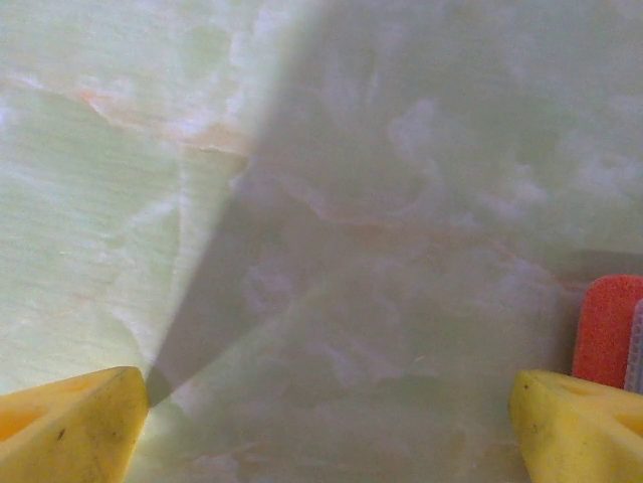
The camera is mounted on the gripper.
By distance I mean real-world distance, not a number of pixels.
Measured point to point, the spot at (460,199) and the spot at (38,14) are 11.2cm apart.
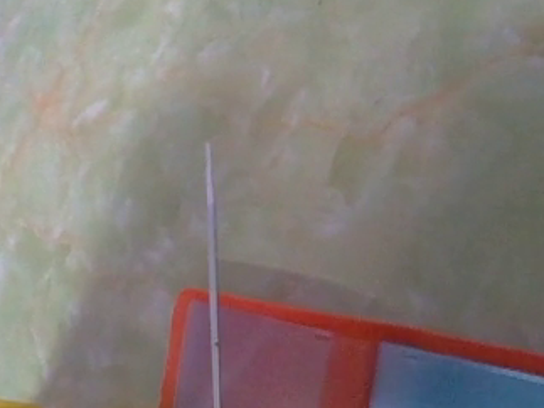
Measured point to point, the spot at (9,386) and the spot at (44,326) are 4.3cm apart.
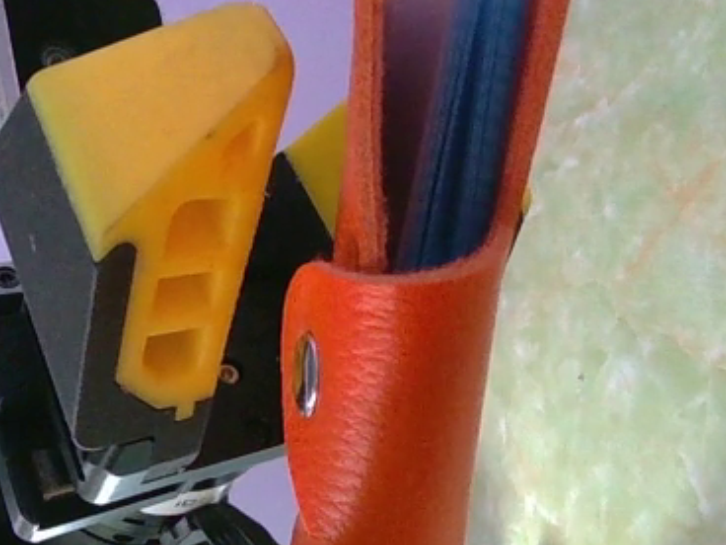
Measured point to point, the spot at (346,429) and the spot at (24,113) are 7.3cm apart.
